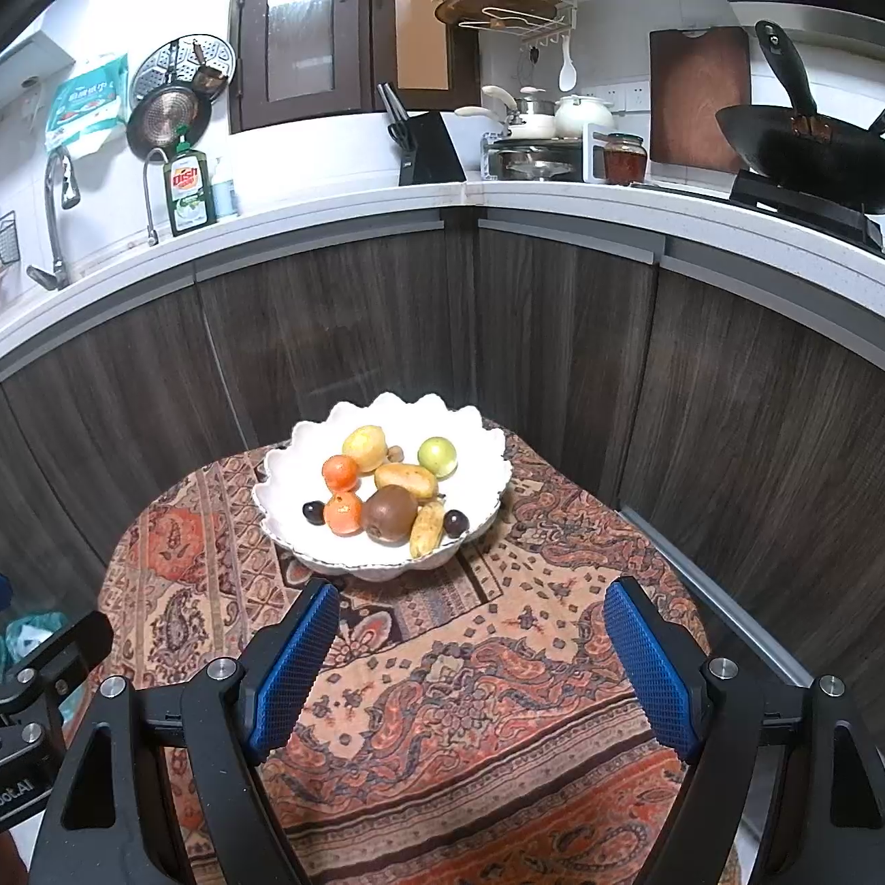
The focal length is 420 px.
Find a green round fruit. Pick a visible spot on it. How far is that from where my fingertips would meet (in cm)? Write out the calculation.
Where the fingertips would meet: pixel (475, 582), depth ≈ 12.9 cm
Green round fruit: pixel (436, 453), depth ≈ 48.7 cm
Forward = object depth - fingertip depth = 48.7 - 12.9 = 35.8 cm
Right of the fingertips ≈ -4.2 cm
Down from the fingertips ≈ -5.2 cm
Total distance = √(forward² + right² + down²) = √(35.8² + (-4.2)² + (-5.2)²) = 36.4 cm
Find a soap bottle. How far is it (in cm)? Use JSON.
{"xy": [190, 204], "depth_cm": 66.3}
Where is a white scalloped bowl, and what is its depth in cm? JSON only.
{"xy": [474, 487], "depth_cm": 47.4}
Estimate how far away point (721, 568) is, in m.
0.411
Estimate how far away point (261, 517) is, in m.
0.469
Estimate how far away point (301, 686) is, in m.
0.082
